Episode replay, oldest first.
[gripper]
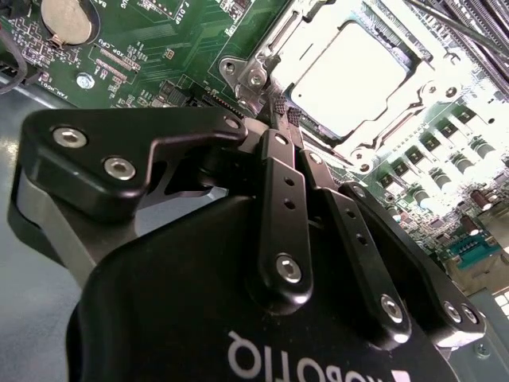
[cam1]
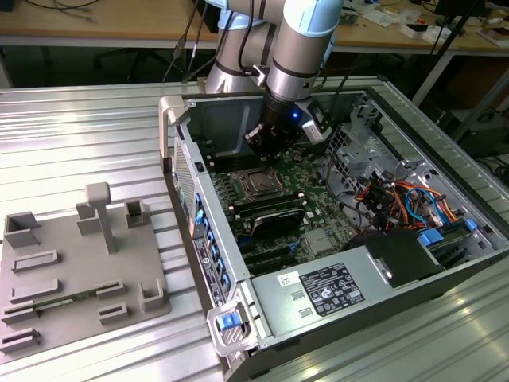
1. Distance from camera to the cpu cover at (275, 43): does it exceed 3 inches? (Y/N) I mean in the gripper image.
Y
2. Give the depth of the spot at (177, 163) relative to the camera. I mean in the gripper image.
approx. 4.1 inches
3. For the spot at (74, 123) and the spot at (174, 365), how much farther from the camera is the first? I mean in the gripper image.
approx. 1.0 inches
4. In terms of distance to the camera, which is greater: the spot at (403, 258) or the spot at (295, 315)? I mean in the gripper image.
the spot at (403, 258)
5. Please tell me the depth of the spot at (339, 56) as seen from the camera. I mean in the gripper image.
approx. 5.4 inches
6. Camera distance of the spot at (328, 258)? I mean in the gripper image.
approx. 3.6 inches
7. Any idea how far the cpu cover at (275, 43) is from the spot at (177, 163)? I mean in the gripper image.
approx. 2.8 inches
